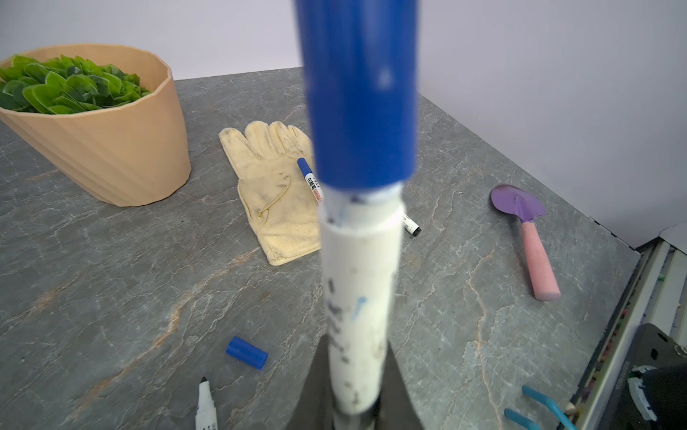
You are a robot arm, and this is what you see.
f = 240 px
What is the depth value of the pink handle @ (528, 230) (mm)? The pink handle @ (528, 230) sits about 335 millimeters away.
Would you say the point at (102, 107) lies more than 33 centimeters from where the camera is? No.
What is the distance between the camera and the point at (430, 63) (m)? Estimated at 0.583 meters.
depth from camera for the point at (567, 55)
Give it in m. About 0.396 meters.
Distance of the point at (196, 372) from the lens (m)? It's roughly 0.204 meters from the lens.
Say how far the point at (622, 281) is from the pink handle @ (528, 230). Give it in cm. I get 16.0 centimeters.
